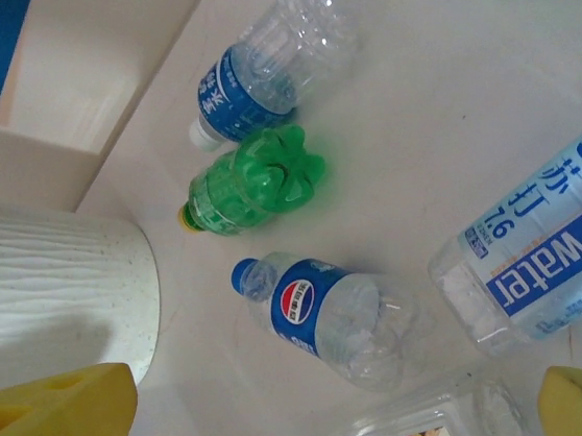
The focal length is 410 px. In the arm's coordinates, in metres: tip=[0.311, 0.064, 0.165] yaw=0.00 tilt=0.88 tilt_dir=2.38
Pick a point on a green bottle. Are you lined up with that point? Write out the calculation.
Green bottle: at (256, 188)
Where the gripper would land, going straight down: (494, 338)
Gap right in the image ≈ -0.151 m
Gap up in the image ≈ 0.083 m
Image right, in the arm's axes = (cos(yaw), sin(yaw)) = (cos(0.00), sin(0.00)) = (1.000, 0.000)
Image up, in the arm's axes = (-sin(yaw), cos(yaw)) = (0.000, 1.000)
Move = gap right * image right + gap up * image up = -0.151 * (1.000, 0.000) + 0.083 * (0.000, 1.000) = (-0.151, 0.083) m
Target = tip + move = (0.311, 0.064) + (-0.151, 0.083) = (0.160, 0.147) m
Length of the move = sqrt((-0.151)^2 + 0.083^2) = 0.172 m
Lined up (within 0.02 m)? 0.172 >= 0.02, so no
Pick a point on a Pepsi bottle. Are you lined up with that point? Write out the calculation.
Pepsi bottle: at (324, 317)
Where the gripper would land, going straight down: (494, 338)
Gap right in the image ≈ -0.090 m
Gap up in the image ≈ 0.003 m
Image right, in the arm's axes = (cos(yaw), sin(yaw)) = (cos(0.00), sin(0.00)) = (1.000, 0.000)
Image up, in the arm's axes = (-sin(yaw), cos(yaw)) = (0.000, 1.000)
Move = gap right * image right + gap up * image up = -0.090 * (1.000, 0.000) + 0.003 * (0.000, 1.000) = (-0.090, 0.003) m
Target = tip + move = (0.311, 0.064) + (-0.090, 0.003) = (0.221, 0.067) m
Length of the move = sqrt((-0.090)^2 + 0.003^2) = 0.090 m
Lined up (within 0.02 m)? 0.090 >= 0.02, so no
